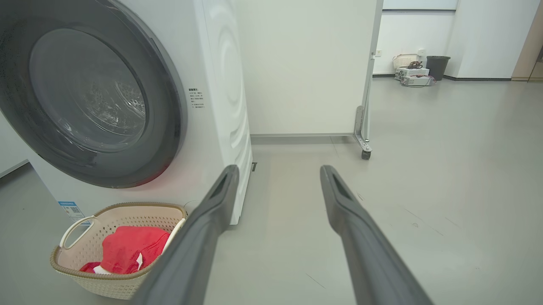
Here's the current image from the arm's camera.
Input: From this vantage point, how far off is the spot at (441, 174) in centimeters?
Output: approx. 87.3 cm
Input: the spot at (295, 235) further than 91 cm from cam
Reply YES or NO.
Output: NO
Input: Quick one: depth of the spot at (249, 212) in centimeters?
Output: approx. 76.6 cm
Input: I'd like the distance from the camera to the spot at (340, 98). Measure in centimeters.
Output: approx. 107.6 cm
